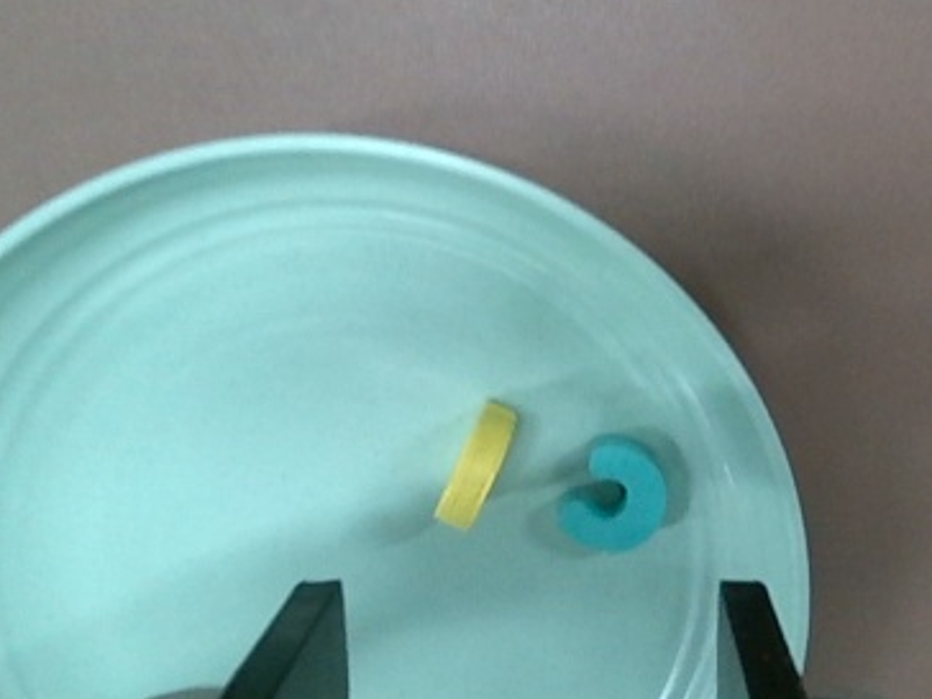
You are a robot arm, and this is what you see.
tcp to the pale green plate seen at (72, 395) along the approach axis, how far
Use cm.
Still 4.4 centimeters.

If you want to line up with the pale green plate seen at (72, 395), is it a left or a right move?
It's left for the pale green plate seen at (72, 395).

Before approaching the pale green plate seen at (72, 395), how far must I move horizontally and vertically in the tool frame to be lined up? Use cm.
The alignment correction needed for the pale green plate seen at (72, 395) in the gripper's own frame is 9.8 centimeters left and 2.9 centimeters up.

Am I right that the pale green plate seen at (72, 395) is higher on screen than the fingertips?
Yes.

